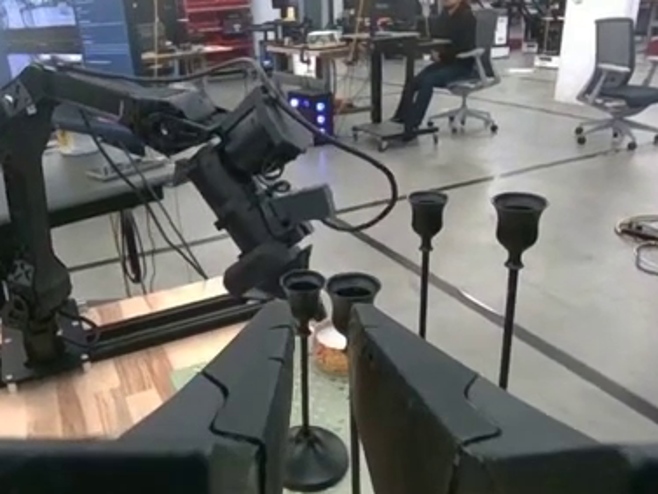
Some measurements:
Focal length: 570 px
Point column 643, row 379 lies at roughly 2.27m from the camera.
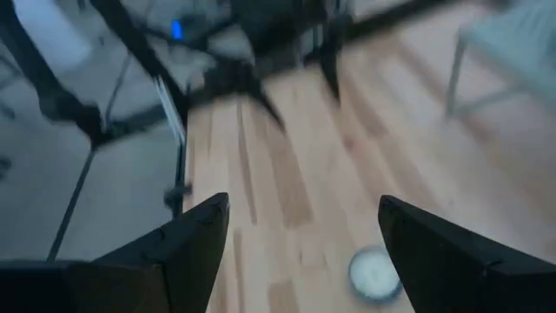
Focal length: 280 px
Point column 456, row 131 lies at roughly 0.43m from the camera.
